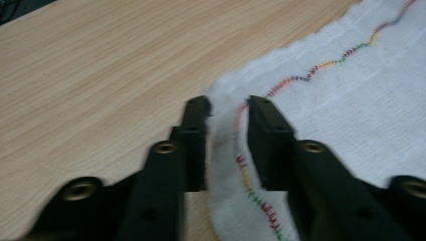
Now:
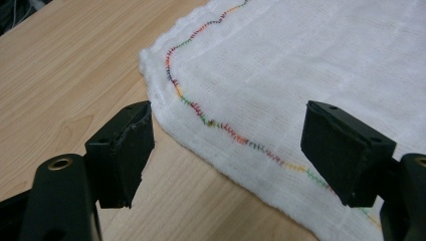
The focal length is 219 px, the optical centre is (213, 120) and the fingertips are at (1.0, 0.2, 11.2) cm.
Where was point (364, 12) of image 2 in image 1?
out of view
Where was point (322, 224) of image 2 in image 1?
out of view
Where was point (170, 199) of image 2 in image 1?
out of view
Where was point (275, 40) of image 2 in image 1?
[386, 130]
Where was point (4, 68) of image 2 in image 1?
[2, 71]
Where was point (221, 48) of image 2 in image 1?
[310, 123]
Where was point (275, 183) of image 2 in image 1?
out of view
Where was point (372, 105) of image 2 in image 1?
out of view
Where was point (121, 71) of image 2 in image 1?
[161, 118]
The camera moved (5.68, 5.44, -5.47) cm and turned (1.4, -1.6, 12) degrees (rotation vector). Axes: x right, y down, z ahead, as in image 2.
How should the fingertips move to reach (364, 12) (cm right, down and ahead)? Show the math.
Same point in image 1: out of view, so can't triangulate
Depth by eye ≈ 18.3 cm
Right of the camera ≈ 12.8 cm
Down from the camera ≈ -9.2 cm
From the fingertips = (right, down, depth) − fingertips = (12.8, -9.2, 18.3) − (1.0, 0.2, 11.2) = (11.8, -9.4, 7.1) cm
Between the fingers? no
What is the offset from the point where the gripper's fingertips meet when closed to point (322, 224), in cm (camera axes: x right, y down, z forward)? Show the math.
Same point in image 1: out of view, so can't triangulate
Depth by eye ≈ 12.2 cm
Right of the camera = (x − centre x) × depth ÷ focal length = (322 − 213) × 12.2 ÷ 219 = 6.1 cm
Down from the camera = (y − centre y) × depth ÷ focal length = (224 − 120) × 12.2 ÷ 219 = 5.8 cm
From the fingertips = (right, down, depth) − fingertips = (6.1, 5.8, 12.2) − (1.0, 0.2, 11.2) = (5.1, 5.6, 1.0) cm
Between the fingers? no
